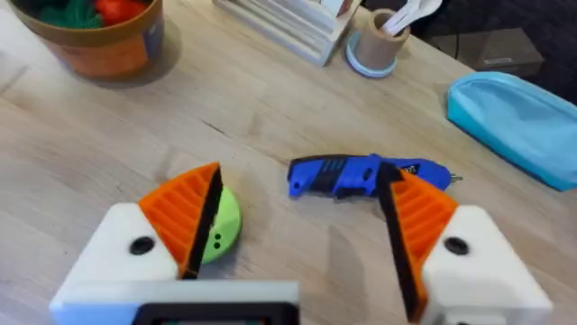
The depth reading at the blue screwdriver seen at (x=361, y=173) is 37.6 cm.
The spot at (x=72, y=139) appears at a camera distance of 35.4 cm.
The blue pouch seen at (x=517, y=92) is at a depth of 41.7 cm.
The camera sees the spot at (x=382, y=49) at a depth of 44.0 cm.
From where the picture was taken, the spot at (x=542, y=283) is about 41.8 cm away.
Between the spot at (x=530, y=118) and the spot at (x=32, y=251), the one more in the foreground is the spot at (x=32, y=251).
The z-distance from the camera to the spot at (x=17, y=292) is 29.3 cm.
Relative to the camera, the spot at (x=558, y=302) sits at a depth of 41.2 cm.
